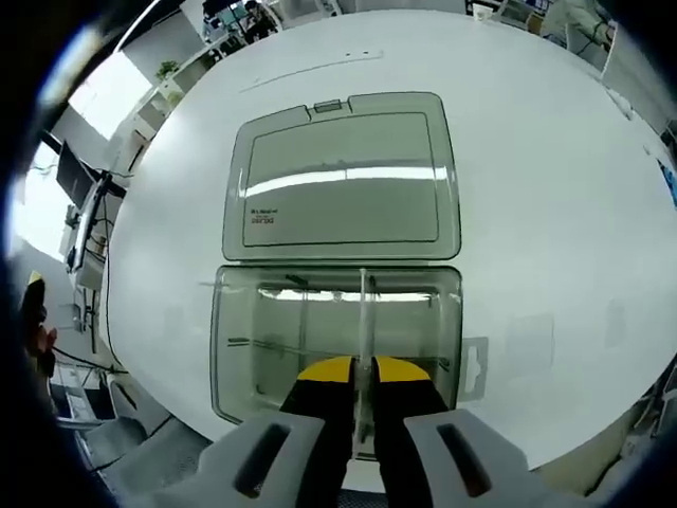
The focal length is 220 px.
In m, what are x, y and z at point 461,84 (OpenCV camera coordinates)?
(0.151, -0.247, 0.216)

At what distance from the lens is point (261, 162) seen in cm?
14.9

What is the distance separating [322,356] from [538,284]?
0.186m

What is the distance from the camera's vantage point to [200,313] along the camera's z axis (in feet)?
0.626

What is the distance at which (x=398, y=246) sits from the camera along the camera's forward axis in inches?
4.92

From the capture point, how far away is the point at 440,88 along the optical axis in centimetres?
21.8

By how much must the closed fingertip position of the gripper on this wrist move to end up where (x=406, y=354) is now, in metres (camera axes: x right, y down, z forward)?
(0.026, 0.013, 0.019)

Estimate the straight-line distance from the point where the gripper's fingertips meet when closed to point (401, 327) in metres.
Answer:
0.034

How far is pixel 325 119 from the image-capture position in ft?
0.451

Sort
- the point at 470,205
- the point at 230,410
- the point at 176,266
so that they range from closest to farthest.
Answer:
the point at 230,410, the point at 470,205, the point at 176,266

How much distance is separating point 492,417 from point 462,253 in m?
0.138

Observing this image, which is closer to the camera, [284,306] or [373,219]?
[373,219]

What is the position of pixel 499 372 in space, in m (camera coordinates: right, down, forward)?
(0.110, 0.086, 0.126)

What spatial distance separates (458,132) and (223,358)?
0.301 m

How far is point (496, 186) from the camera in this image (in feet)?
0.548

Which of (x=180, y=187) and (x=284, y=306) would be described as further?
(x=180, y=187)

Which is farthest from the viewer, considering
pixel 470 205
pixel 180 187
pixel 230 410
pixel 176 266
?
pixel 180 187

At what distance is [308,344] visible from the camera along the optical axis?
0.161 metres

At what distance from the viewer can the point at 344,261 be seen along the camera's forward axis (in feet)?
0.427

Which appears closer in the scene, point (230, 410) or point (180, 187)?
point (230, 410)

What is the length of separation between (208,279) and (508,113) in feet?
1.340

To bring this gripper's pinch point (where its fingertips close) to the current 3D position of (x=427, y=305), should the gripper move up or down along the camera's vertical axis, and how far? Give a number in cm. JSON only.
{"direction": "up", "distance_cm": 2.1}

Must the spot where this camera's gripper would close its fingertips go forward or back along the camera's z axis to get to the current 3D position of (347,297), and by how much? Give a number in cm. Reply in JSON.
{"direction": "forward", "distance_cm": 3.8}

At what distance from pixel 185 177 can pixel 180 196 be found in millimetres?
40

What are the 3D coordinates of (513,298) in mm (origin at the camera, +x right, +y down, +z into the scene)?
(123, 32, 139)

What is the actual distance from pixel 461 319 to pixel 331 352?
98 millimetres

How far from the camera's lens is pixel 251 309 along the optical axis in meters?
0.172
